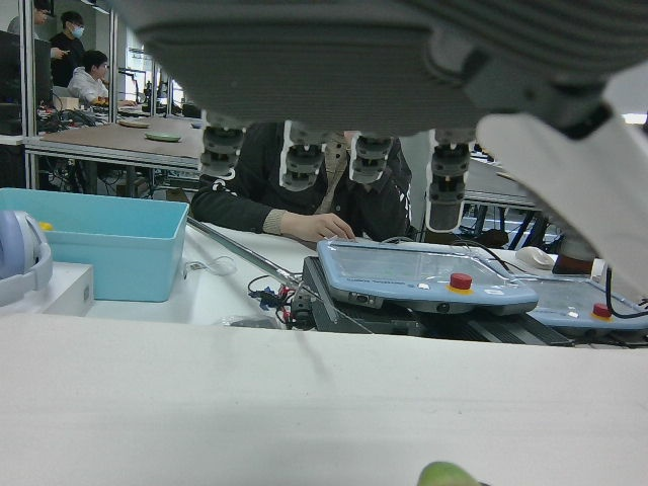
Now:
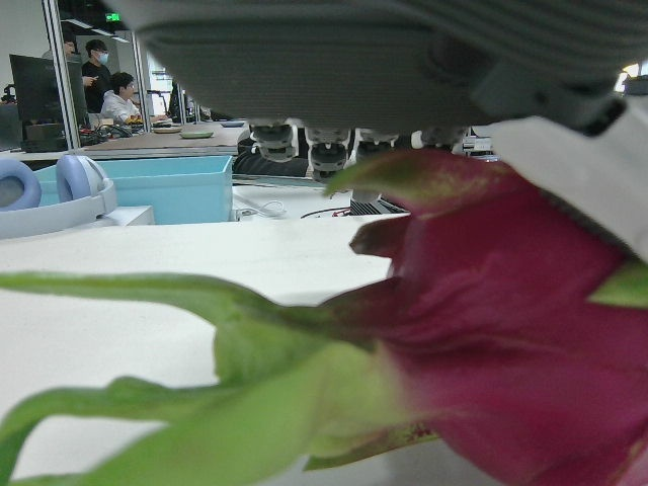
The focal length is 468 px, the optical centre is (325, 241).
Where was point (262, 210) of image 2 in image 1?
[212, 264]
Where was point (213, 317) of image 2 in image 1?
out of view
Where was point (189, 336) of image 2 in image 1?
out of view
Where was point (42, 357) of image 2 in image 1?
out of view
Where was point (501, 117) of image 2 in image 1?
on the gripper
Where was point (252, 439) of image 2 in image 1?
out of view
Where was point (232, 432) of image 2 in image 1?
out of view
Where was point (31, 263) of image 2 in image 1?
out of view
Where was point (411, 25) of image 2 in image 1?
on the gripper
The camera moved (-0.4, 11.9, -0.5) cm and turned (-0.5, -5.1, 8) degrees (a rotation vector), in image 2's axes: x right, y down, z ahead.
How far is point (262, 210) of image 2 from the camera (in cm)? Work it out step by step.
Match in image 1: (212, 264)
Lens distortion: small
With the camera's turn undone = (212, 264) rotated by (0.5, 5.1, -8) degrees = (259, 272)
Disparity in y = 272 - 210 = 62 px
Pixels from centre = 272 - 241 = 31 px
Depth = (focal length · move down - pixels from centre · move ahead) / disparity = (468 · 11.9 - 31 · (-0.5)) / 62 = (5569.2 - (-15.5)) / 62 = 5584.7 / 62 = 90.1 cm
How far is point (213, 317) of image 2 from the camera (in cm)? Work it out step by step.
Match in image 1: out of view, so can't triangulate
Depth ≈ 10.7 cm
